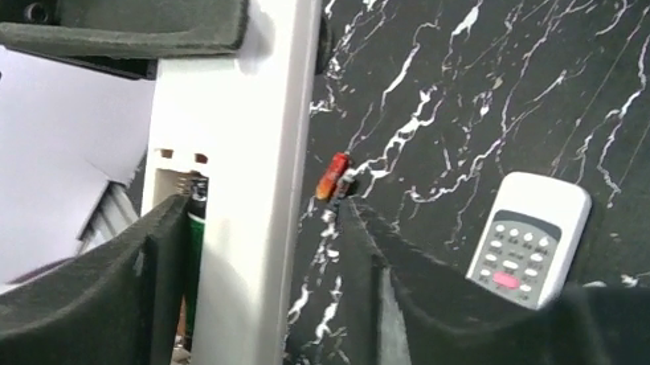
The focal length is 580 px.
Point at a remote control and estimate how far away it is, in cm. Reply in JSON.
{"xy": [538, 213], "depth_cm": 34.5}
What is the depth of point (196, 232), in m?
0.134
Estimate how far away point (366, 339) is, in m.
0.075
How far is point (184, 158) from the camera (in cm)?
13.8
